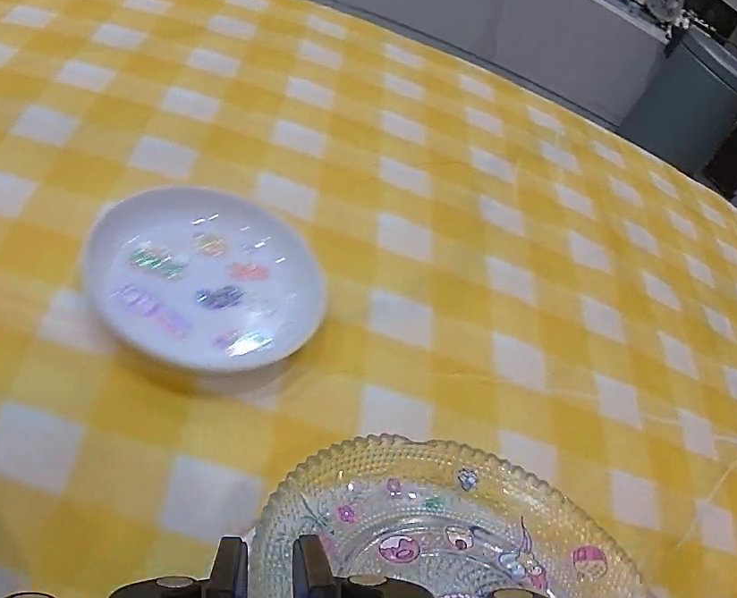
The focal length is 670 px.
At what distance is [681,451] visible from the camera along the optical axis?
323mm

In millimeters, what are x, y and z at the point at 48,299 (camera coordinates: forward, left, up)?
(229, 118, 2)

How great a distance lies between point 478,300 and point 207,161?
0.488ft

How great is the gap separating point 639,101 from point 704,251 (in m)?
1.309

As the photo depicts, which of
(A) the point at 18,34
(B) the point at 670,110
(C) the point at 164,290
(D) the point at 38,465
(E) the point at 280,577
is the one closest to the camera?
(E) the point at 280,577

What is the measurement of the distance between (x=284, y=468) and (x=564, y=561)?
99 millimetres

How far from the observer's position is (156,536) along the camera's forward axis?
18.8cm

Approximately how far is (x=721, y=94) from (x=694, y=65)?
0.303 ft

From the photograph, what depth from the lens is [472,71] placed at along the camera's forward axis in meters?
0.527

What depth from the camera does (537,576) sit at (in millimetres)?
183

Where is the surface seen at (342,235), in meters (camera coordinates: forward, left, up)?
(0.318, 0.012, 0.030)

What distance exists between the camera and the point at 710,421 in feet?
1.155

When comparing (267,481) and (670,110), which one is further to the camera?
(670,110)

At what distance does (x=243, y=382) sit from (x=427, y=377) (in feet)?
0.263

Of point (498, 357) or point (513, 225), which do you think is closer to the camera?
point (498, 357)

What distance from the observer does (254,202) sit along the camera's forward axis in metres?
0.308

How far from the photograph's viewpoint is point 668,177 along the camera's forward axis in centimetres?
56.7

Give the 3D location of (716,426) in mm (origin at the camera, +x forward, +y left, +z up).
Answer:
(353, -209, -67)

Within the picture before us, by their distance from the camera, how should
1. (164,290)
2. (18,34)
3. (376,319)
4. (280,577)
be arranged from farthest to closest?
(18,34) > (376,319) > (164,290) > (280,577)

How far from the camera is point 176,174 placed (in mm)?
300

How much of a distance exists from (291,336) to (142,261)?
0.066m

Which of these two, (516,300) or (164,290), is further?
(516,300)

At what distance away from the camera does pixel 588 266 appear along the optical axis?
0.393 m
